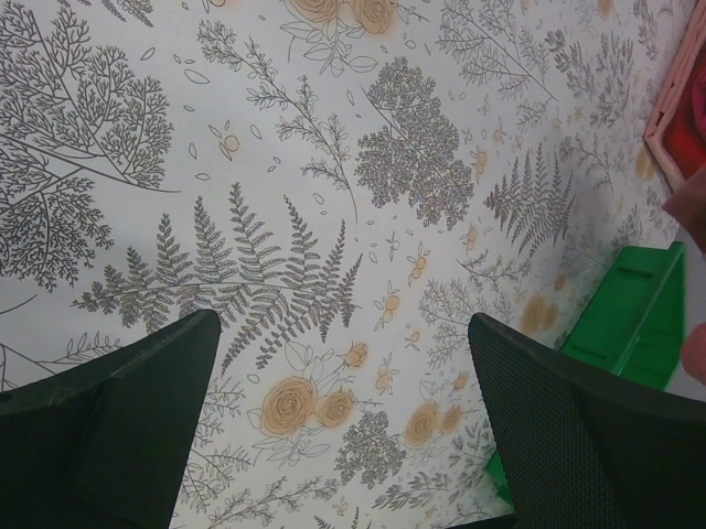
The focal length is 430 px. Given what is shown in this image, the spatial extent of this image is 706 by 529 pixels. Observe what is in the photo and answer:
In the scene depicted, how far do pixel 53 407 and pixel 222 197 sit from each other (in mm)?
154

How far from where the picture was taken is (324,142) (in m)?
0.24

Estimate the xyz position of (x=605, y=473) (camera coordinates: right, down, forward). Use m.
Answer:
(0.043, 0.034, 0.070)

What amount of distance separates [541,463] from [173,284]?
17.1 centimetres

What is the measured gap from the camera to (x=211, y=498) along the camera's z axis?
24.8 cm

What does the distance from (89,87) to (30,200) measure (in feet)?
0.16

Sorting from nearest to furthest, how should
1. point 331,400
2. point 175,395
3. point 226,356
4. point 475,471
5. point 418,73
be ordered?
point 175,395 < point 226,356 < point 418,73 < point 331,400 < point 475,471

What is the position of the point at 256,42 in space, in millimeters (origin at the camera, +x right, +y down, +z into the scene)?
(-41, -107, 202)

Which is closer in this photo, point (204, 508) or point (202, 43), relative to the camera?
point (202, 43)

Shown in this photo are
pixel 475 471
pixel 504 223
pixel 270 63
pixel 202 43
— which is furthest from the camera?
pixel 475 471

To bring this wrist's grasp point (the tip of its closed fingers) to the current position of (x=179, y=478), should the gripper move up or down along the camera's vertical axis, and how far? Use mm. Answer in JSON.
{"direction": "down", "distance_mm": 40}

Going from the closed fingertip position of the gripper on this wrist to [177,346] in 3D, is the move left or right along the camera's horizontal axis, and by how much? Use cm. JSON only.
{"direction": "left", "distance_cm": 4.3}

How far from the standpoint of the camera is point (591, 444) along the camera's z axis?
74mm

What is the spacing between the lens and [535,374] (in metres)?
0.10

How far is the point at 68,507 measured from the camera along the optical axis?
73 millimetres

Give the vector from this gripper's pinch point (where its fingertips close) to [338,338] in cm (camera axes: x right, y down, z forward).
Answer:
(-0.3, 2.8, 13.1)

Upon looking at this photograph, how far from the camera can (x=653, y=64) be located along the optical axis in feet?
1.58

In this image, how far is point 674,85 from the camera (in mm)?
502

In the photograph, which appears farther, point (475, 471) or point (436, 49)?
point (475, 471)

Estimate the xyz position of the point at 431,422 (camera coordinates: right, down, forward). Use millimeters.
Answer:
(76, 133, 373)

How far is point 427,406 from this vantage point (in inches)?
14.25

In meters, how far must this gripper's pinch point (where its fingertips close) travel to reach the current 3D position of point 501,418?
0.06

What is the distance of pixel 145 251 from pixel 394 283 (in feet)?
0.54

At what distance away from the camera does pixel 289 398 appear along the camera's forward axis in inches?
10.51

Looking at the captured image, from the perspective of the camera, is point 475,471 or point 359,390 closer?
point 359,390

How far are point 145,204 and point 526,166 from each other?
1.017 feet

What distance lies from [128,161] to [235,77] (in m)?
0.06
